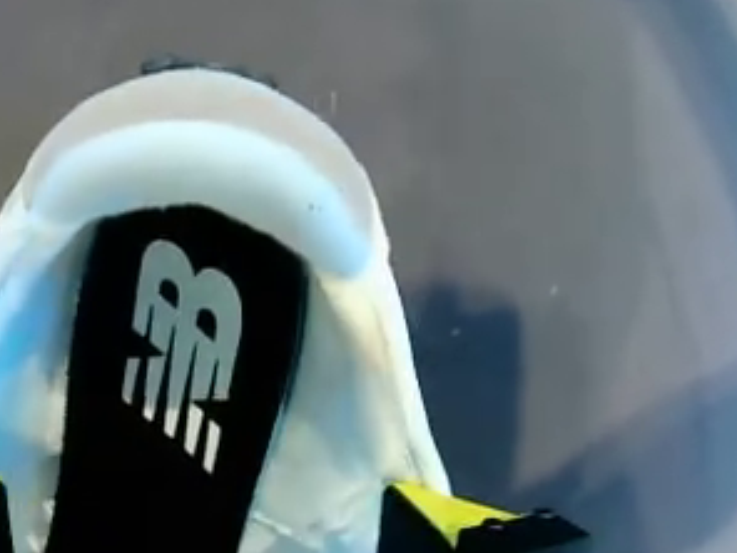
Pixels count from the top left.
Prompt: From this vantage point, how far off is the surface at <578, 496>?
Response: It's roughly 22.6 centimeters from the lens.

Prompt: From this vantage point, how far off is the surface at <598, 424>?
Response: It's roughly 22.8 centimeters from the lens.

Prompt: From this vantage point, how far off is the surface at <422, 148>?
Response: It's roughly 19.7 centimeters from the lens.

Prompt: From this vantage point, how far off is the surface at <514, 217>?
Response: It's roughly 21.0 centimeters from the lens.

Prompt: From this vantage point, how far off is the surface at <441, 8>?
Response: It's roughly 20.3 centimeters from the lens.

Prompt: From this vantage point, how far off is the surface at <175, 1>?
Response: It's roughly 16.8 centimeters from the lens.

